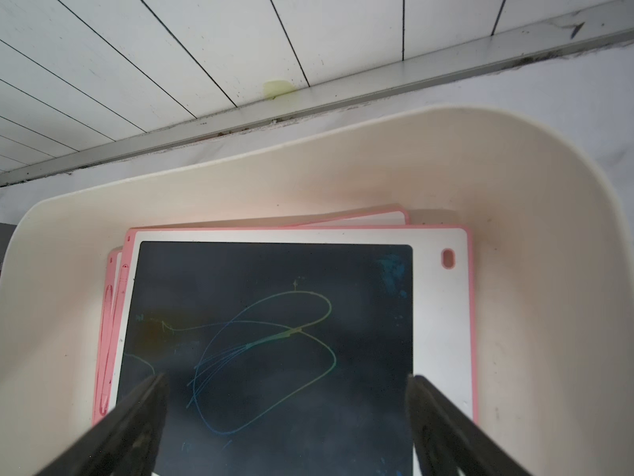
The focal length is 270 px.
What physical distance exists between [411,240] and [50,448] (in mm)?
329

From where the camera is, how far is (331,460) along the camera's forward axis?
0.16 metres

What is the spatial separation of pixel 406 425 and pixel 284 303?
0.304 ft

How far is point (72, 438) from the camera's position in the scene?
214 millimetres

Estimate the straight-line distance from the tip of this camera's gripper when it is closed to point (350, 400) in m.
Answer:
0.08

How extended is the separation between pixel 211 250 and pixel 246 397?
104 millimetres

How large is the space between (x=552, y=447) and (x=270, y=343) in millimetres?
148

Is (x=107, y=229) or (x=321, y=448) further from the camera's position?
(x=107, y=229)

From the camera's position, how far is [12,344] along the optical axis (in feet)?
0.61

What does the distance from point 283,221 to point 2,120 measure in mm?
353

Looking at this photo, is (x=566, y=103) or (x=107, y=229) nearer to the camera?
(x=566, y=103)

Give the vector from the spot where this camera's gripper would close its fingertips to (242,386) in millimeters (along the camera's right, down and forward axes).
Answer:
(-42, 45, 85)

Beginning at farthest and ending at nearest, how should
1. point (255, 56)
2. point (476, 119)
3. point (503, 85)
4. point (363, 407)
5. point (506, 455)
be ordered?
point (255, 56) > point (503, 85) > point (363, 407) > point (476, 119) > point (506, 455)

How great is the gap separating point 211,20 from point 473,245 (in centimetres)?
21.0

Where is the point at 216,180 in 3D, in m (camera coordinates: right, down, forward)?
(-0.061, -0.032, 0.153)

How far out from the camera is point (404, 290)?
0.16 meters

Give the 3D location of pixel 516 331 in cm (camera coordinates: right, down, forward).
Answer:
(10.3, 4.6, 15.3)

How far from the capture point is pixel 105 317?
23.5 cm

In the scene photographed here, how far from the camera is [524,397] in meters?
0.15

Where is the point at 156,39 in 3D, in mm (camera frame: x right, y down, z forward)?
(-117, -135, 180)

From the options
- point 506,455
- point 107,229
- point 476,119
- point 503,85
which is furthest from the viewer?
point 107,229

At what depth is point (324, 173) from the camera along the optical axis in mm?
142

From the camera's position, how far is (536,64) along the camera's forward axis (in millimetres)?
176

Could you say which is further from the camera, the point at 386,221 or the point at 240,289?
the point at 240,289

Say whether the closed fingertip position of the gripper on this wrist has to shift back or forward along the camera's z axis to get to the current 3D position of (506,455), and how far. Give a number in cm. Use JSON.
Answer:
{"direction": "back", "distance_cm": 2.8}

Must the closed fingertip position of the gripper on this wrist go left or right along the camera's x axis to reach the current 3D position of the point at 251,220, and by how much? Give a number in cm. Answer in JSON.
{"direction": "left", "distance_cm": 4.0}

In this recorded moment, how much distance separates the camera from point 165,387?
0.296 ft
